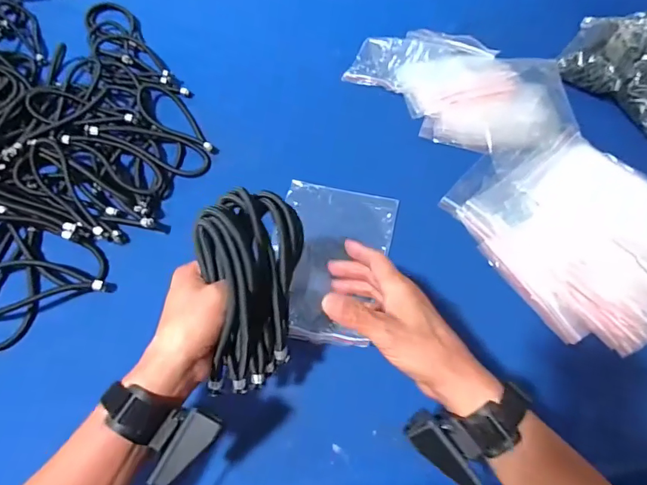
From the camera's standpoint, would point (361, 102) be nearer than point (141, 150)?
No

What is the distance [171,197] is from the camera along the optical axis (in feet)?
2.119

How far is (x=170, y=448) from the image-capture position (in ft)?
1.182

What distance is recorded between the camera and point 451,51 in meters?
0.782

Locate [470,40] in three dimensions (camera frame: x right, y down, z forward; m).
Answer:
(0.269, -0.369, 0.811)

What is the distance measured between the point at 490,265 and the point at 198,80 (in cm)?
57.3

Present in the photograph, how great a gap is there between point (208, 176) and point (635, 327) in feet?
1.934

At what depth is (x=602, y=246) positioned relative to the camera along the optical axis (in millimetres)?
531

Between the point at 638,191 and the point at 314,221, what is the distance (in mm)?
461

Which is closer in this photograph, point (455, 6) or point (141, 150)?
point (141, 150)

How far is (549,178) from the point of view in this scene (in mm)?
649

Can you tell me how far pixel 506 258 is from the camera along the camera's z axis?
57.8cm

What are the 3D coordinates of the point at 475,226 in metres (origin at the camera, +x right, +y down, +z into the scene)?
(0.209, -0.023, 0.608)

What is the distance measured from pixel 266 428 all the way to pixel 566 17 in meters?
1.330

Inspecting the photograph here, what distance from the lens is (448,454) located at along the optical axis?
36.2 centimetres

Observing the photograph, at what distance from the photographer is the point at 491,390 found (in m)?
0.341

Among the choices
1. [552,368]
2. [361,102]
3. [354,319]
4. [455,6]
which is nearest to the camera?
[354,319]

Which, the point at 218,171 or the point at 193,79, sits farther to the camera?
the point at 193,79

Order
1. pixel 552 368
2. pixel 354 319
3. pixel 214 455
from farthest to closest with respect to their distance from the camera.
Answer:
pixel 552 368, pixel 214 455, pixel 354 319

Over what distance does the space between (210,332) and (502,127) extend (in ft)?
1.806

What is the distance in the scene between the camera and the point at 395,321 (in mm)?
352

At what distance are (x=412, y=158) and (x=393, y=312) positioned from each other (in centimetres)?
38.5

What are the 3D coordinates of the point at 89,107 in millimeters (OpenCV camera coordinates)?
(-372, -215, 703)
